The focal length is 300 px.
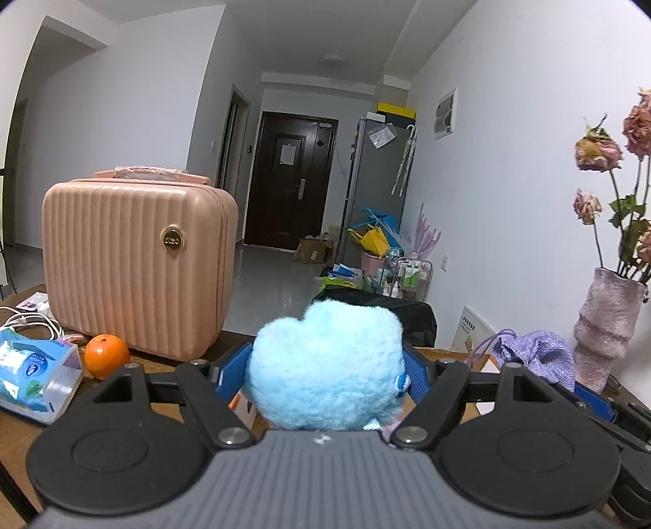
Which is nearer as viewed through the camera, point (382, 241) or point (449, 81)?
point (449, 81)

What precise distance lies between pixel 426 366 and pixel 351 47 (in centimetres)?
368.1

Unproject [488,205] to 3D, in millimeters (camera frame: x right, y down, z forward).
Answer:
(794, -324, 1303)

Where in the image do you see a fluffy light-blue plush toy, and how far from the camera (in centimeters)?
(325,366), 11.8 centimeters

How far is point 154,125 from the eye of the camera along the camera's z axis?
218.3cm

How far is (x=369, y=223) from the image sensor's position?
2706mm

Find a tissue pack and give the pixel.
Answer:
(32, 374)

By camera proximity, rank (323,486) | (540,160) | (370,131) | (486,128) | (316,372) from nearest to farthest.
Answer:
(323,486)
(316,372)
(540,160)
(486,128)
(370,131)

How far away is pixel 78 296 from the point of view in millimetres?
334

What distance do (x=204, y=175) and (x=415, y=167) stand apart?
2.043m

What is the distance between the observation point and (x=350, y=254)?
2.964 m

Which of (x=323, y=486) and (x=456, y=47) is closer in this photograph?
(x=323, y=486)

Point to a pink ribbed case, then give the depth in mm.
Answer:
(138, 264), 327 mm

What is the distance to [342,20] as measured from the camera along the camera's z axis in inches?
85.33

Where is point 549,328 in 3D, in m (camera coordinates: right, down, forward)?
(0.739, 0.186, 0.789)

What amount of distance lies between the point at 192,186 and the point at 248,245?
4.470 m

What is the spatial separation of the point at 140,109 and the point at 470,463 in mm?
3106

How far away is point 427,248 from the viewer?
2.085m

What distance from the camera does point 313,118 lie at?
166.89 inches

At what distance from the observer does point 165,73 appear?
6.734 feet
